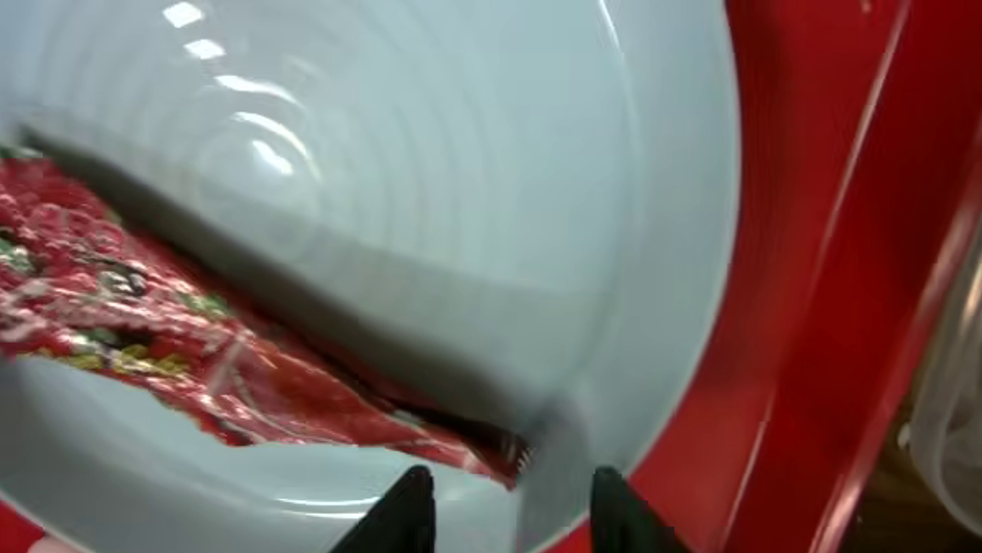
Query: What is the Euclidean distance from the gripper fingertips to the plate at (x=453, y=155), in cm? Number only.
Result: 6.2
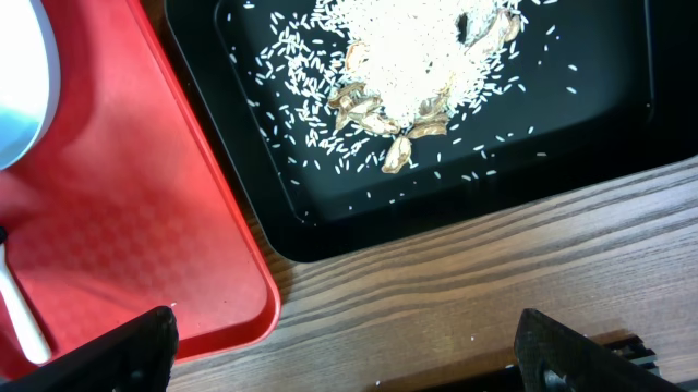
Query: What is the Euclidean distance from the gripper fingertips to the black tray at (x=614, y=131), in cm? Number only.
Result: 23.0
